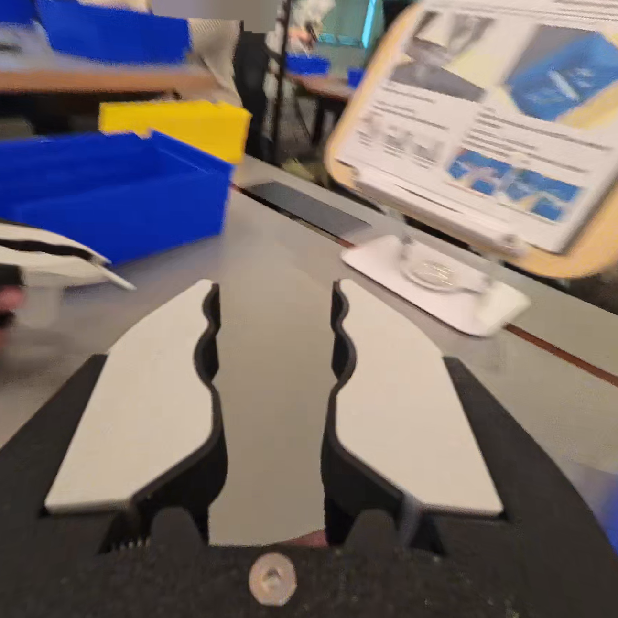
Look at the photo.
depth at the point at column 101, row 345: 14.2 in
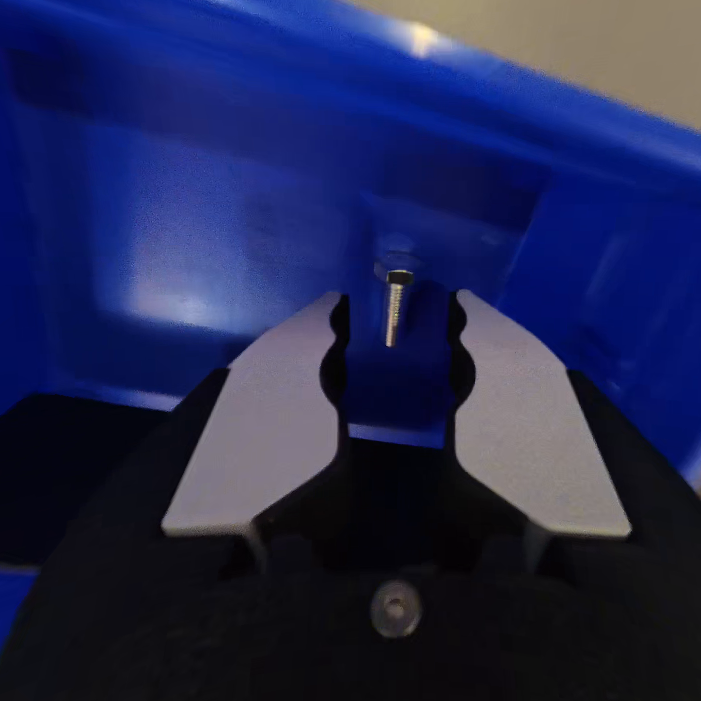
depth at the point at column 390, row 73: 2.2 in
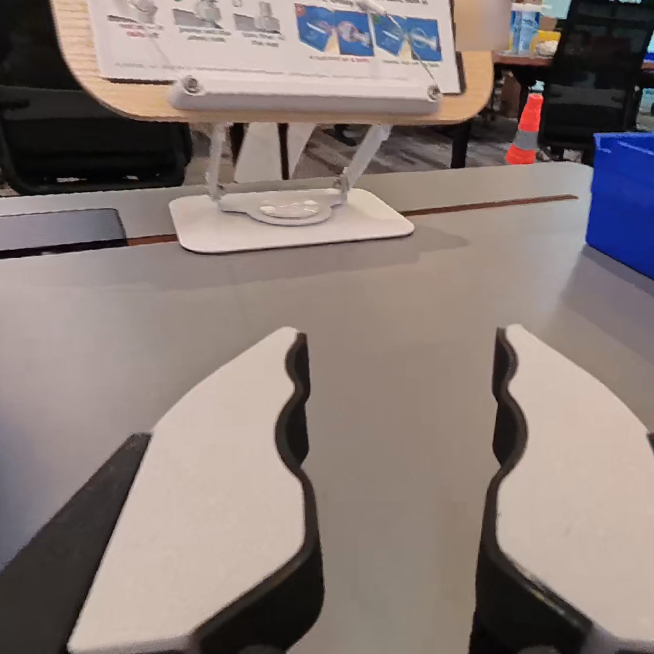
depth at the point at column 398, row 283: 17.5 in
